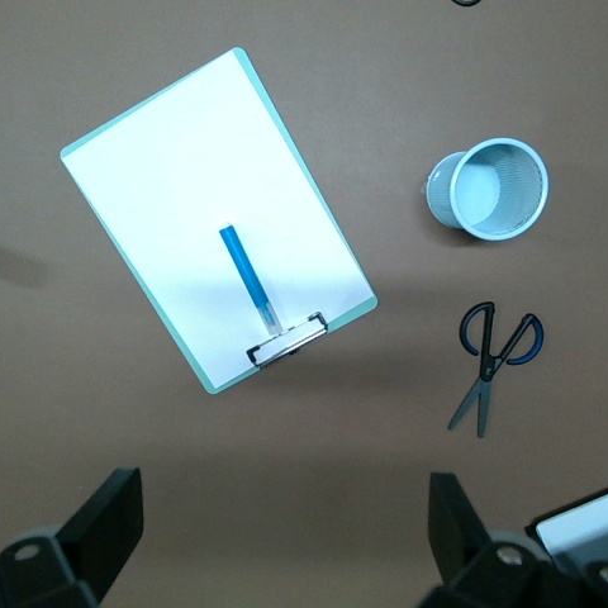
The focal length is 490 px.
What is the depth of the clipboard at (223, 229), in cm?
51.9
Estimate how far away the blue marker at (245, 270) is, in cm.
53.6
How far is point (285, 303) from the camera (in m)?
0.549
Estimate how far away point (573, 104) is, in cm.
51.8
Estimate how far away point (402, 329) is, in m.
0.561
